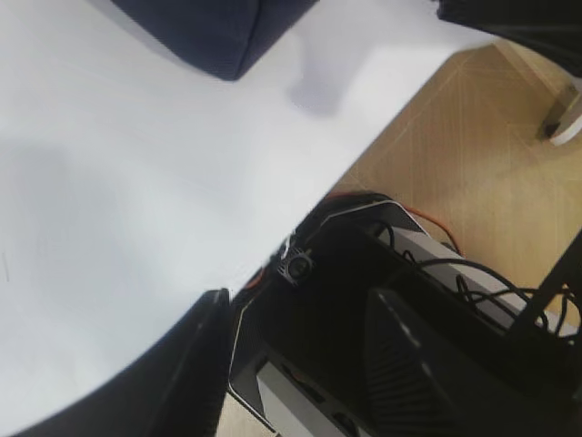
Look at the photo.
**How far off is the light brown wood floor @ <455, 128> from whoever took this picture? I need it in mm.**
Approximately 1160 mm.

**The light brown wood floor @ <455, 128> to the point at <102, 320>, how far? I need it in mm.**
Approximately 1076 mm.

**Depth to the point at <102, 320>, please. I need it in mm.**
Approximately 263 mm.

**Which is farther from the spot the photo was taken from, the point at <446, 286> or the point at <426, 127>?**
The point at <426, 127>.

**Let me check the distance from the point at <507, 334> to the point at <255, 20>. I need it in mm.**
Approximately 459 mm.

